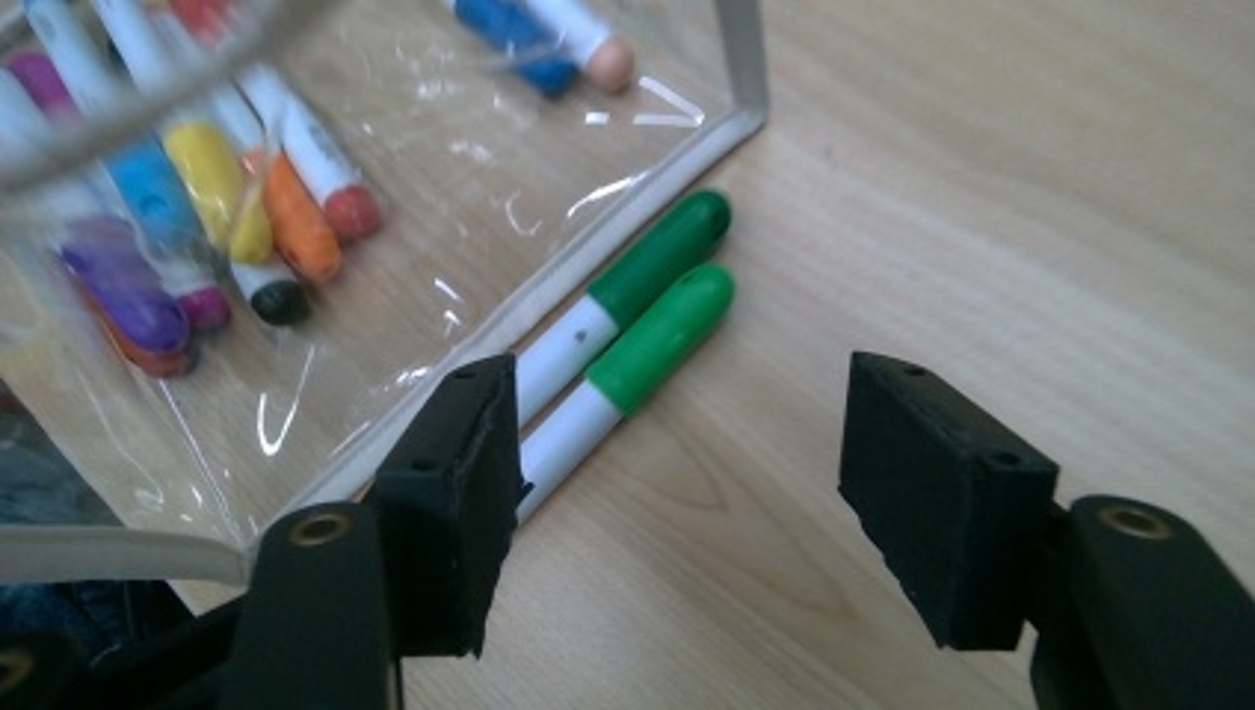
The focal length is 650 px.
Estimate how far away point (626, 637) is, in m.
0.164
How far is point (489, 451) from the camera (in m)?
0.083
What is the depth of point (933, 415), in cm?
8.0
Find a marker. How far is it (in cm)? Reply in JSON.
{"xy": [664, 335], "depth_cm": 16.8}
